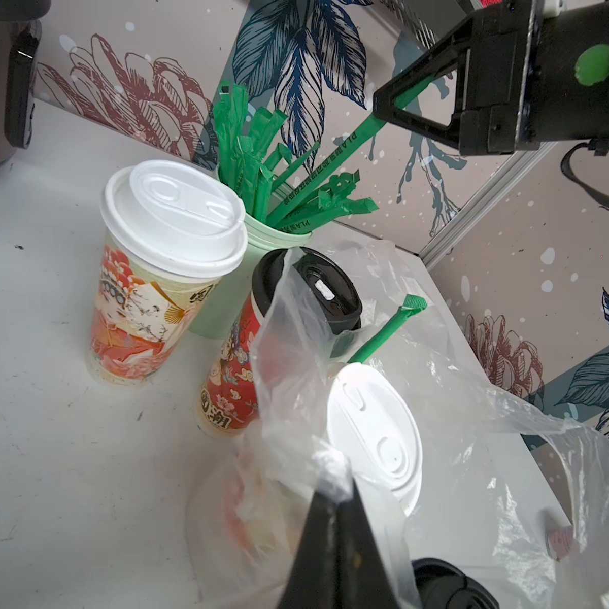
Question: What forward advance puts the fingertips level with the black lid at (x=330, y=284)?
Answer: 171 millimeters from the fingertips.

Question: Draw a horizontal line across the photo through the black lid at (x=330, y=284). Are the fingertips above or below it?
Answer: The fingertips appear below the black lid at (x=330, y=284) in the photo.

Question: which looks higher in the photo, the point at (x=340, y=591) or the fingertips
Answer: In the photo, the fingertips appear higher than the point at (x=340, y=591).

